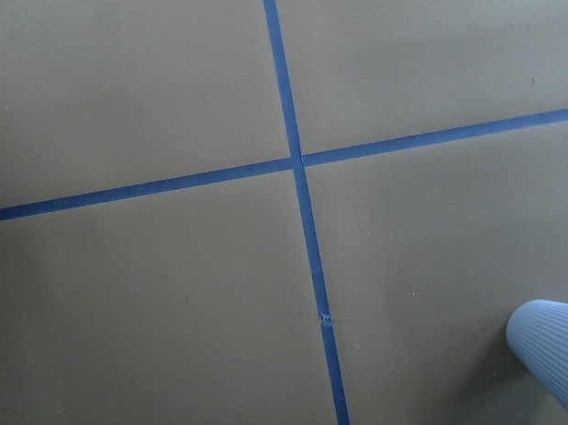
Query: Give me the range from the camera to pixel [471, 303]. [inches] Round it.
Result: 14 in
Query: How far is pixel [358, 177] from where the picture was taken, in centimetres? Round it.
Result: 36 cm
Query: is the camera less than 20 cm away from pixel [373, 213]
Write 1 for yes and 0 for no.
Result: 0
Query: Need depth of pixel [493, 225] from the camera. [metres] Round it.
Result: 0.36 m
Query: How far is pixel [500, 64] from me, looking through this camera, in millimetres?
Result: 358 mm
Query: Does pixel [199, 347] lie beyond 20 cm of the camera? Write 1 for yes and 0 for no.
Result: 1
